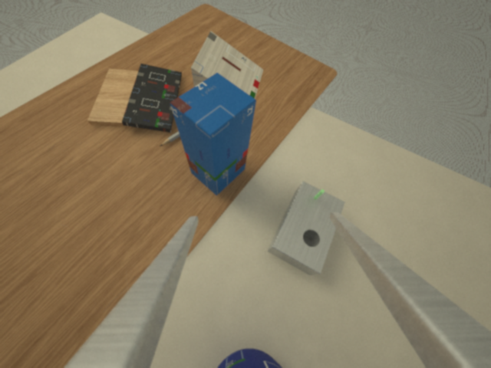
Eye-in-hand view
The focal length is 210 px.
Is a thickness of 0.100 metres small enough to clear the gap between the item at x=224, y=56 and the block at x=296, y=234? Yes.
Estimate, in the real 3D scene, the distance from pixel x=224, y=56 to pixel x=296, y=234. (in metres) 0.334 metres.
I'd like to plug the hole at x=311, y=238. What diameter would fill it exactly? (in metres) 0.021 metres.
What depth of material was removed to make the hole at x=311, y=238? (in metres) 0.030 metres.
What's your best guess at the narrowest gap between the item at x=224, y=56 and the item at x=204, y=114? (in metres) 0.105 metres.
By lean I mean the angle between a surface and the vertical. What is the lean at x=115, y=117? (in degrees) 90 deg.
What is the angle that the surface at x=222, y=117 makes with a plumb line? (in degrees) 90 deg.
